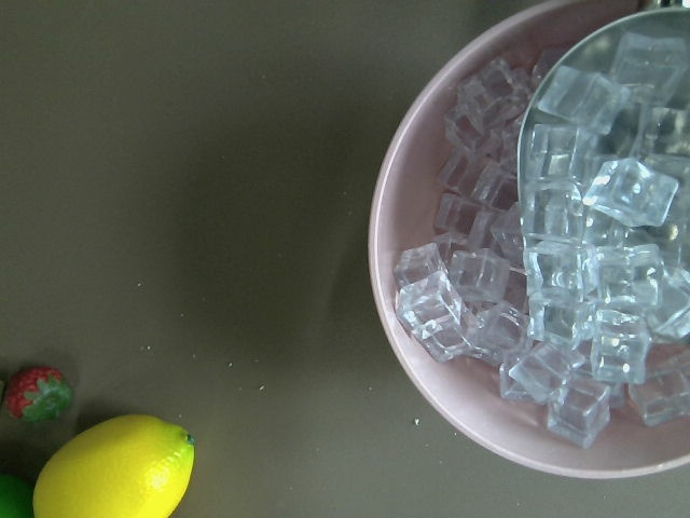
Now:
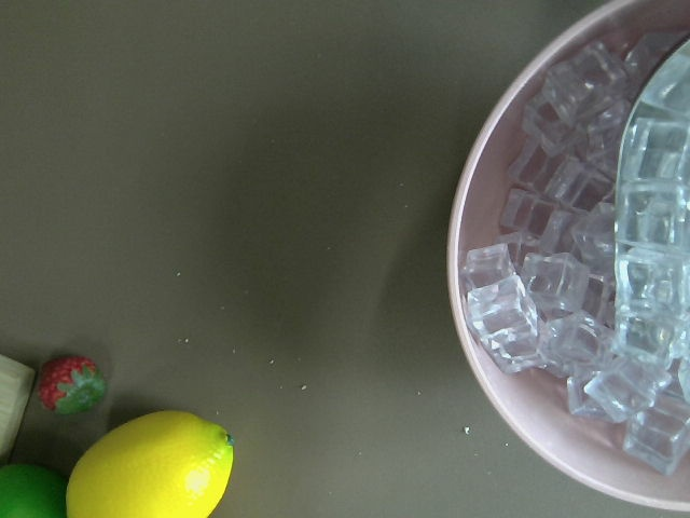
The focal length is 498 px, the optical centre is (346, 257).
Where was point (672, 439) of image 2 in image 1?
[584, 414]
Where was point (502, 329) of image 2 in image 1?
[431, 320]
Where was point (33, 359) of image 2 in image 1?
[2, 371]
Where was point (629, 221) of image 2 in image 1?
[534, 217]
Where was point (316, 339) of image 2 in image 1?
[271, 341]
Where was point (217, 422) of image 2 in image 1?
[178, 423]
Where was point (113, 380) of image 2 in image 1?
[79, 388]
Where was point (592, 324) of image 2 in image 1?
[515, 313]
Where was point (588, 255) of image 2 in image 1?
[508, 250]
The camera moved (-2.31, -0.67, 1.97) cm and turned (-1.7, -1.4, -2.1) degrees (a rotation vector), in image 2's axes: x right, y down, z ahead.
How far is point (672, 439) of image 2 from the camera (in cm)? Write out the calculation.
Same point in image 1: (584, 414)
Lens distortion: small
Corrected for the turn = (584, 414) rotated by (1.7, 1.4, 2.1) degrees = (591, 408)
Parallax in x = 591 - 672 = -81 px
Pixels from centre = 591 - 346 = 245 px
Depth = (focal length * move right - pixels from centre * move ahead) / parallax = (498 * (-2.31) - 245 * 1.97) / (-81) = (-1150.38 - 482.65) / (-81) = -1633.03 / (-81) = 20.2 cm
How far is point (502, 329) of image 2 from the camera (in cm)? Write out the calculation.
Same point in image 1: (431, 320)
Lens distortion: small
Corrected for the turn = (431, 320) rotated by (1.7, 1.4, 2.1) degrees = (441, 309)
Parallax in x = 441 - 502 = -61 px
Pixels from centre = 441 - 346 = 95 px
Depth = (focal length * move right - pixels from centre * move ahead) / parallax = (498 * (-2.31) - 95 * 1.97) / (-61) = (-1150.38 - 187.15) / (-61) = -1337.53 / (-61) = 21.9 cm
